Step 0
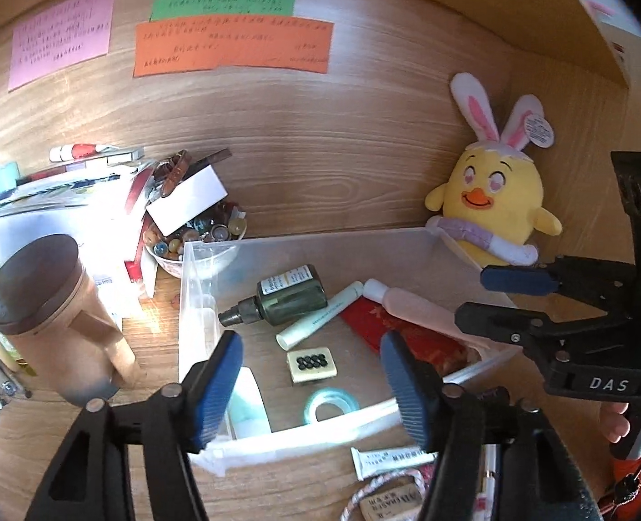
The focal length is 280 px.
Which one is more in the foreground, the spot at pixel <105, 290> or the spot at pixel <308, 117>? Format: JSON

{"estimate": "spot at pixel <105, 290>"}

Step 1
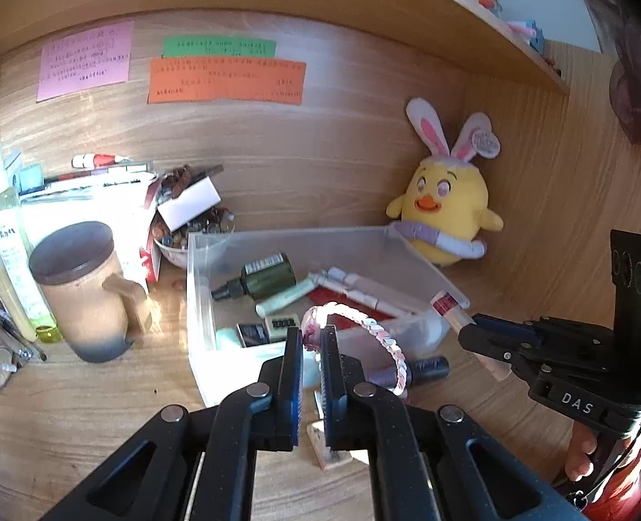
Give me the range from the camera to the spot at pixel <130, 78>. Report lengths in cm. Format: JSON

{"estimate_cm": 23.2}

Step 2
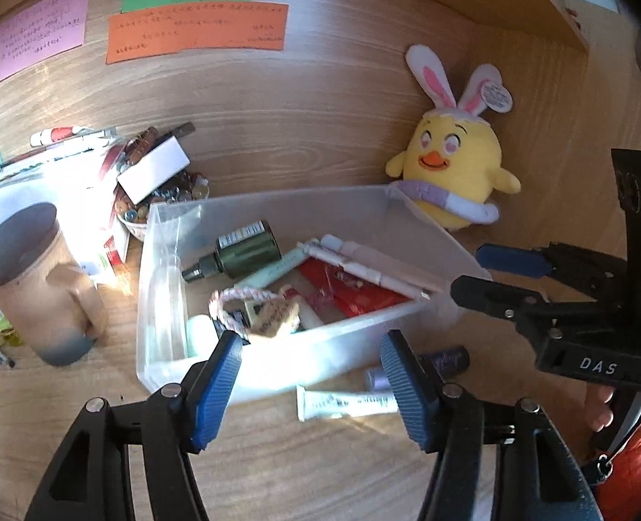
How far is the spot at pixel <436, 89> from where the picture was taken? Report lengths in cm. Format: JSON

{"estimate_cm": 33.2}

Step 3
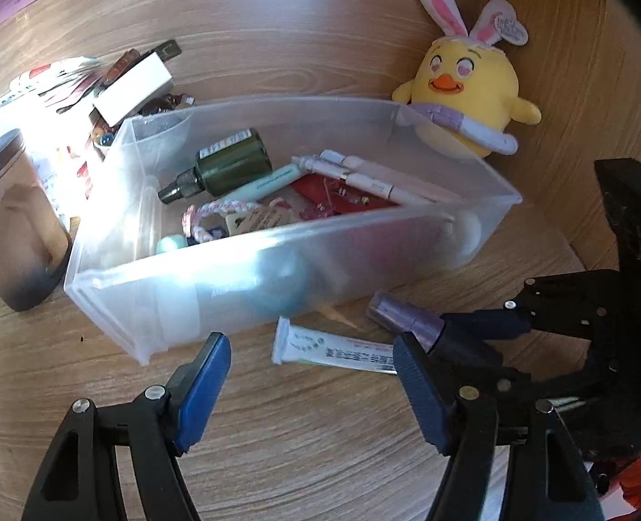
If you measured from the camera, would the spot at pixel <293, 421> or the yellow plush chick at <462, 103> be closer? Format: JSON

{"estimate": "spot at pixel <293, 421>"}

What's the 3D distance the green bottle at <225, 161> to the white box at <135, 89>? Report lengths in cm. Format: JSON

{"estimate_cm": 12.2}

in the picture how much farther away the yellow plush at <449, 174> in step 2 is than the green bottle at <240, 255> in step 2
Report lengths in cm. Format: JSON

{"estimate_cm": 8.7}

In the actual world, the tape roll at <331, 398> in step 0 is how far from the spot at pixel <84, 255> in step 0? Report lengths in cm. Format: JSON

{"estimate_cm": 21.2}

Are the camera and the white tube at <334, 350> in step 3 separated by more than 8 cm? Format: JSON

{"estimate": true}

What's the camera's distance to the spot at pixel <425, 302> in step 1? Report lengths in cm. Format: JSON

{"estimate_cm": 30.8}

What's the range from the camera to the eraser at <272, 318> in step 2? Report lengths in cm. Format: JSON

{"estimate_cm": 19.2}

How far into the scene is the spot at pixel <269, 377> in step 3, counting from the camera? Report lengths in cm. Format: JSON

{"estimate_cm": 13.6}

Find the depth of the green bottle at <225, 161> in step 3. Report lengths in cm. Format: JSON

{"estimate_cm": 18.7}

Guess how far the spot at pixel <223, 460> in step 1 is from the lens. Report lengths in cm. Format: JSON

{"estimate_cm": 4.9}

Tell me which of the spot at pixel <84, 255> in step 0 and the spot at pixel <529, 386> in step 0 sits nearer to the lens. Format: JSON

{"estimate": "spot at pixel <84, 255> in step 0"}

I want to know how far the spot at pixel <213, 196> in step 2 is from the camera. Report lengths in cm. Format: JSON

{"estimate_cm": 34.8}

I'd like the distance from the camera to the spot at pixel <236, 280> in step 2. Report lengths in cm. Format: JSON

{"estimate_cm": 25.3}

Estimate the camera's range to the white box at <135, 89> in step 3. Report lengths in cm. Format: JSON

{"estimate_cm": 17.1}

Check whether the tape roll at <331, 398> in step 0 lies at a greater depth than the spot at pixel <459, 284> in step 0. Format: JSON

{"estimate": false}

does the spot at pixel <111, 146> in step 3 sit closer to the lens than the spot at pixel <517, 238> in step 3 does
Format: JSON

{"estimate": true}

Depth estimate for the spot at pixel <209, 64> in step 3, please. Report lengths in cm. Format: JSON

{"estimate_cm": 23.9}

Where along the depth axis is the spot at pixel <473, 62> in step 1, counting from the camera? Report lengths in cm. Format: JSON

{"estimate_cm": 32.9}

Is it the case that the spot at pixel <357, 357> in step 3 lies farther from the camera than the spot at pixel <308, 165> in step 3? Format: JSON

{"estimate": false}

